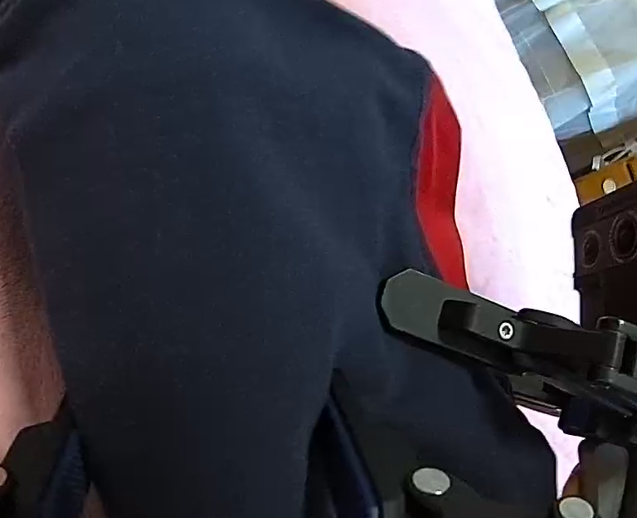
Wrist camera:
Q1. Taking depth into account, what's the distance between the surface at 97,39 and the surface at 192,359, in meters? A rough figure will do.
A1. Around 0.07 meters.

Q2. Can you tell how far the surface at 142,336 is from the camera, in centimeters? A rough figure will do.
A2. Around 9 centimeters.

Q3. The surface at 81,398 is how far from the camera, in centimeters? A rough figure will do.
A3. Around 9 centimeters.

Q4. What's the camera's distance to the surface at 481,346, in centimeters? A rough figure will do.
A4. Around 15 centimeters.

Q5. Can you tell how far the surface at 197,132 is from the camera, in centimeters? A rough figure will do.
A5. Around 10 centimeters.

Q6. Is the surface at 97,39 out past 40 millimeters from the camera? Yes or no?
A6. Yes.

